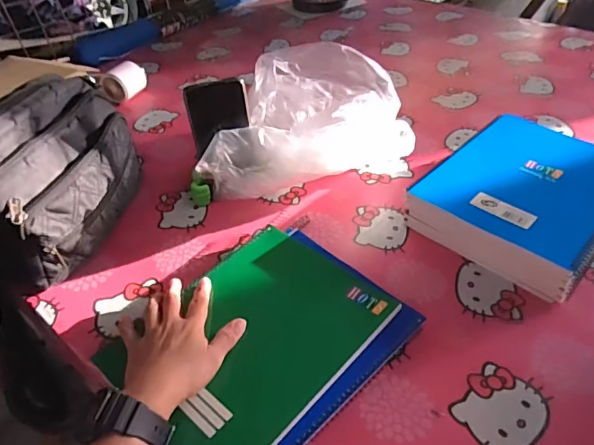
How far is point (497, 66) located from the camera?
0.950m

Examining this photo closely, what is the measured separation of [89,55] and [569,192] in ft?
3.348

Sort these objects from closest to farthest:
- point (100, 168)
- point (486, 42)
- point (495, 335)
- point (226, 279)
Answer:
point (495, 335) → point (226, 279) → point (100, 168) → point (486, 42)

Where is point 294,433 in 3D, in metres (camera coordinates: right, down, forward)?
(-0.001, 0.183, 0.405)

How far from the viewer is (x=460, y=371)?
1.463 ft

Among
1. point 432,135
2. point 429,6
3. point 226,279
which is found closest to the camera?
point 226,279

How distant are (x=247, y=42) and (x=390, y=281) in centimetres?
79.6

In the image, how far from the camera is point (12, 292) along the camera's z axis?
567 millimetres

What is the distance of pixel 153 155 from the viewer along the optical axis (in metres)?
0.771

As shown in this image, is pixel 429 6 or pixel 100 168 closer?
pixel 100 168

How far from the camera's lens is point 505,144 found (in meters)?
0.617

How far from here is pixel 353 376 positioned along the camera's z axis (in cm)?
43.9

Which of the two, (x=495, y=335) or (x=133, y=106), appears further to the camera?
(x=133, y=106)

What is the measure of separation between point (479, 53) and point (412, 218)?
61.2 centimetres

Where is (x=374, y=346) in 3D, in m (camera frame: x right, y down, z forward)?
(0.077, 0.123, 0.460)

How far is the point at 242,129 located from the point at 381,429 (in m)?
0.398

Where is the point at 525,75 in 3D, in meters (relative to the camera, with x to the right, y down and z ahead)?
(0.453, -0.290, 0.902)

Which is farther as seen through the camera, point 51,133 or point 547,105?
point 547,105

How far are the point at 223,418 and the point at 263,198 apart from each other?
0.333 meters

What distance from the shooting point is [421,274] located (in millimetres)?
543

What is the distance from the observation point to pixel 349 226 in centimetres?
61.4

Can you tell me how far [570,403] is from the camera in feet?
1.356

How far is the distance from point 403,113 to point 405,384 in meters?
0.516
